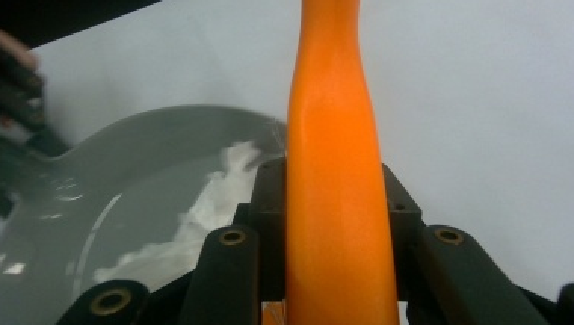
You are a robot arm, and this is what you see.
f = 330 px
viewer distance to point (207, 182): 212 mm
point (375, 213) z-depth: 75 mm
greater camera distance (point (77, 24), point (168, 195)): Point (77, 24)
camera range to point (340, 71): 90 mm
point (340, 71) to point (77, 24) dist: 372 mm
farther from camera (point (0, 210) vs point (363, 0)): Point (363, 0)
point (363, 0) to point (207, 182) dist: 214 mm
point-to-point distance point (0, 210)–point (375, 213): 221 mm
